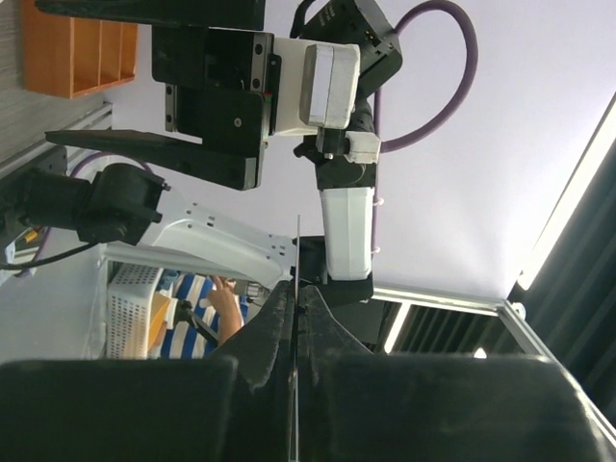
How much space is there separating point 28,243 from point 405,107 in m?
0.627

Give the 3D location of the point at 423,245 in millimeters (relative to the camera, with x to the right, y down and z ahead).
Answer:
(250, 32, 904)

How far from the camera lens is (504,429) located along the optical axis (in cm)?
3.0

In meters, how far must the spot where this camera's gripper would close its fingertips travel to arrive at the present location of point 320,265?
0.413

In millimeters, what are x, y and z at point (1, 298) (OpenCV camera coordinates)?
(-349, 77, 462)

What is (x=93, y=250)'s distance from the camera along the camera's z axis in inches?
30.24

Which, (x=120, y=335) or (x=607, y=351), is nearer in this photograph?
(x=120, y=335)

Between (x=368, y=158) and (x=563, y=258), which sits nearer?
(x=368, y=158)

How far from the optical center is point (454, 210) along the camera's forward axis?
0.867 m

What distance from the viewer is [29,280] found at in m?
0.524

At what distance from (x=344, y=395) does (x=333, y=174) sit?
355 mm

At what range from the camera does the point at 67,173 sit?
57.8 centimetres

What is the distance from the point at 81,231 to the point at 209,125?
0.265 metres

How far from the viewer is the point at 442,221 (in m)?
0.877

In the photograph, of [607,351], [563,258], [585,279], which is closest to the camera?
[607,351]

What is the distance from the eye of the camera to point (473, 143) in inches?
31.49

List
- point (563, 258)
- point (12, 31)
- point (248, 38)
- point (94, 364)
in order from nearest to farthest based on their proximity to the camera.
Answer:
point (94, 364) < point (248, 38) < point (12, 31) < point (563, 258)

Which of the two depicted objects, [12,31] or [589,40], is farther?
[589,40]

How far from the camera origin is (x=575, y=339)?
102.05 inches

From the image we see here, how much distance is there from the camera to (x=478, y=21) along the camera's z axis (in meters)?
0.697

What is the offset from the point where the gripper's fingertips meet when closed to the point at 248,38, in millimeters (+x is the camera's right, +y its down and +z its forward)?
(-32, -139, 109)

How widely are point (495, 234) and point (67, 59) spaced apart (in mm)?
827

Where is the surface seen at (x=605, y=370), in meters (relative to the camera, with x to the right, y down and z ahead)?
(1.719, 0.802, 2.403)

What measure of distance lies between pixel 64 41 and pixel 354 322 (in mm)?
829

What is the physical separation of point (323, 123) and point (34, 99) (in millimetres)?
404

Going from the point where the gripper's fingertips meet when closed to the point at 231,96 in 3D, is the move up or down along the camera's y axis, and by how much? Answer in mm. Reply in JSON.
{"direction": "up", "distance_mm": 104}

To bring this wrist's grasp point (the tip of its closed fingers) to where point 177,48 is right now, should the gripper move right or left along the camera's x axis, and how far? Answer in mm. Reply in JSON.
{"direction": "left", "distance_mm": 82}
